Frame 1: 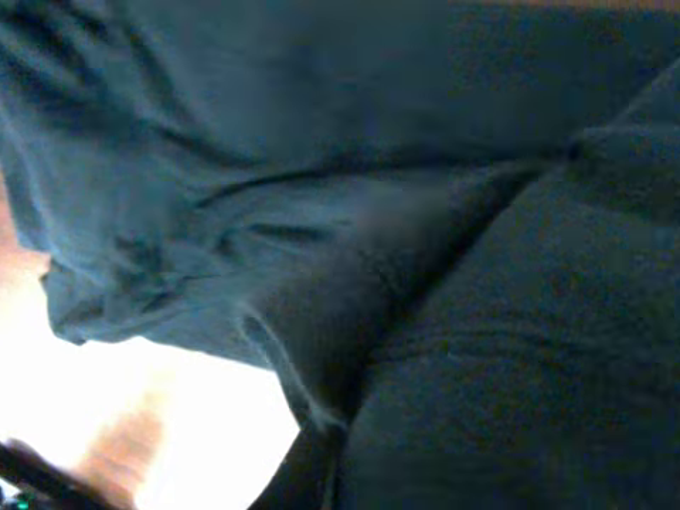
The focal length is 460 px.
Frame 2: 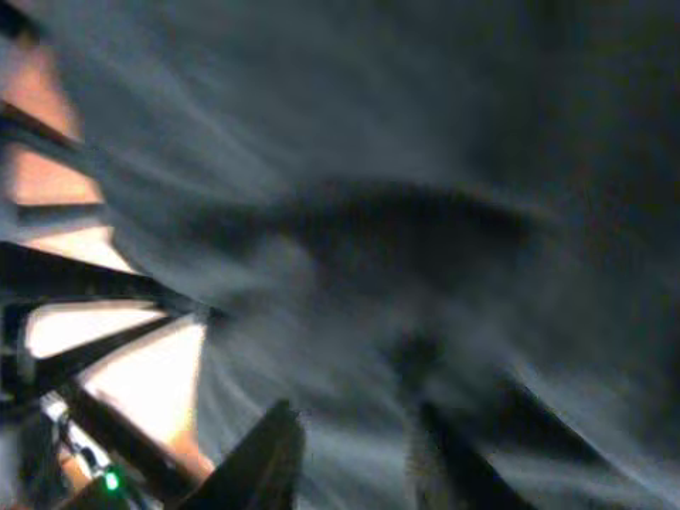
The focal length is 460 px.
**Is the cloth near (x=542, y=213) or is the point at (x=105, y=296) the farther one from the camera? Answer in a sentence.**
Comparing the cloth near (x=542, y=213) with the point at (x=105, y=296), the object at greater depth is the point at (x=105, y=296).

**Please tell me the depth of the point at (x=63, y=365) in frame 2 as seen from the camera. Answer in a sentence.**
The scene depth at the point at (x=63, y=365) in frame 2 is 162 mm.

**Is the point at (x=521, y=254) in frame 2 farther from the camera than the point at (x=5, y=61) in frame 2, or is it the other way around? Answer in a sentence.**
As for the point at (x=521, y=254) in frame 2 and the point at (x=5, y=61) in frame 2, the farther away is the point at (x=5, y=61) in frame 2.

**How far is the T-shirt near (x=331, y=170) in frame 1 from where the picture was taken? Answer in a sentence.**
The estimated depth of the T-shirt near (x=331, y=170) in frame 1 from the camera is 258 mm.

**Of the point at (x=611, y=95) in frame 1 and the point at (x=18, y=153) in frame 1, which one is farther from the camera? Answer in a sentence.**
For the point at (x=18, y=153) in frame 1 versus the point at (x=611, y=95) in frame 1, the deeper object is the point at (x=18, y=153) in frame 1.

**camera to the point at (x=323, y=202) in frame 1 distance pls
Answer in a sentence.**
In camera coordinates, the point at (x=323, y=202) in frame 1 has a depth of 255 mm.

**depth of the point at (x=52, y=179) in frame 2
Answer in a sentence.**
The estimated depth of the point at (x=52, y=179) in frame 2 from the camera is 202 mm.

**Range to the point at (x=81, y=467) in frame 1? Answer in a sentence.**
The camera's distance to the point at (x=81, y=467) in frame 1 comes out to 485 mm.

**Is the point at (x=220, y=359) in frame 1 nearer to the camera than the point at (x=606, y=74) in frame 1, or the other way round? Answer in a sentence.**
Of the point at (x=606, y=74) in frame 1 and the point at (x=220, y=359) in frame 1, nearest the camera position is the point at (x=606, y=74) in frame 1.

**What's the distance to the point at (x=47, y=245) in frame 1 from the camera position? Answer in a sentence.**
The point at (x=47, y=245) in frame 1 lies at roughly 363 mm from the camera.

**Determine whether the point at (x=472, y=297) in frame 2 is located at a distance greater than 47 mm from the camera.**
yes

